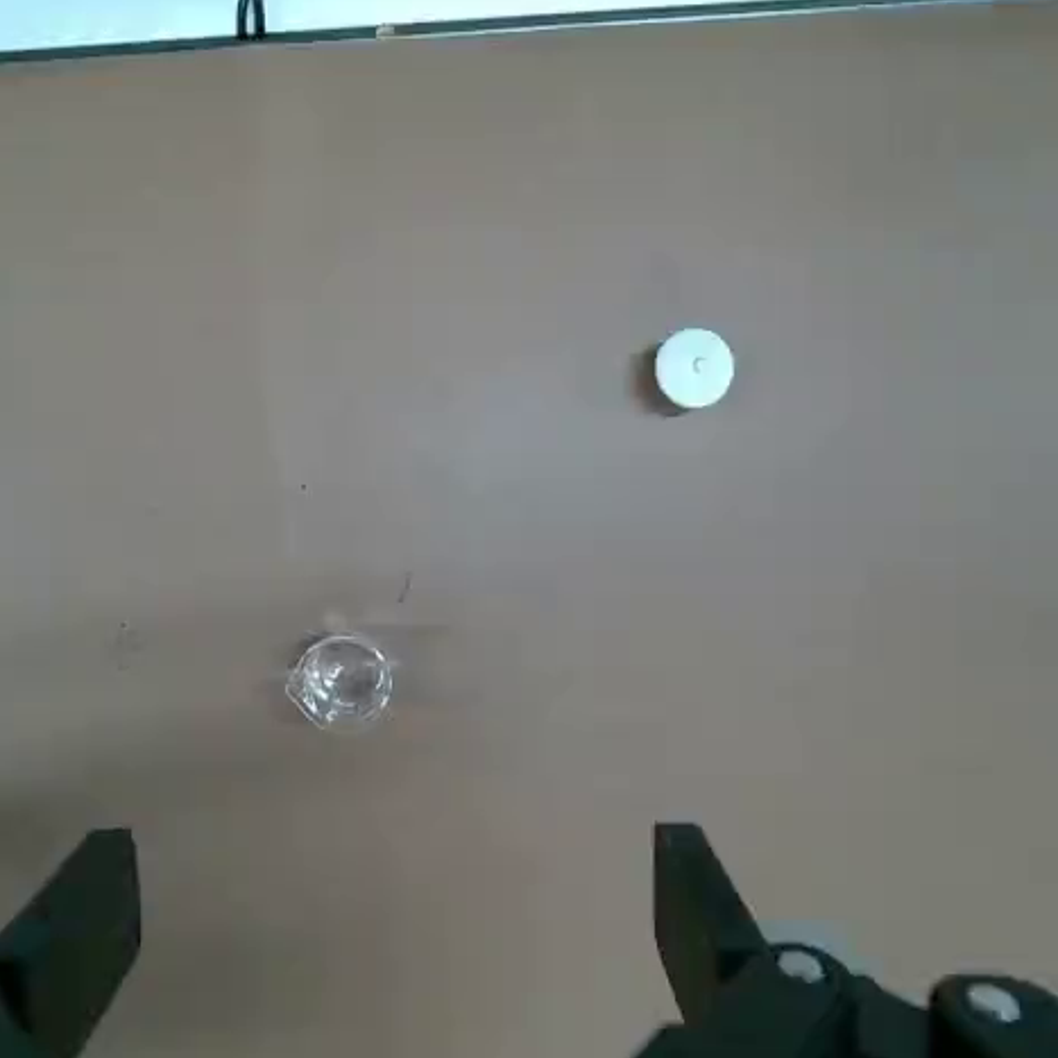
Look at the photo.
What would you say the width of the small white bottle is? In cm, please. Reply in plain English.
In reality, the small white bottle is 5.4 centimeters wide.
